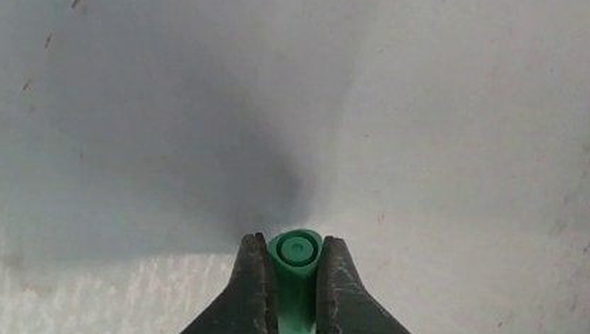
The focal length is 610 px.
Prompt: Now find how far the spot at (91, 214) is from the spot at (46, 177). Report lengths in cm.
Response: 1.3 centimeters.

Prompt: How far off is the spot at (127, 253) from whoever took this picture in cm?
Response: 14.1 centimeters.

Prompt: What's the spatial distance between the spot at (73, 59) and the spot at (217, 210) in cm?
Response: 4.8 centimeters.

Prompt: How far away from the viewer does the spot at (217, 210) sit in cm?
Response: 14.6 centimeters.

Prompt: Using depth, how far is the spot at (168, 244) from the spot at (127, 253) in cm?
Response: 1.0 centimeters.

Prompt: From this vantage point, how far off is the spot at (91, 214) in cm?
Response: 13.4 centimeters.

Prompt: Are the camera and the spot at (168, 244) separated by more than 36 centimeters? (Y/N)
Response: N.

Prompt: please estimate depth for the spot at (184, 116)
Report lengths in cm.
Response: 13.4 centimeters.

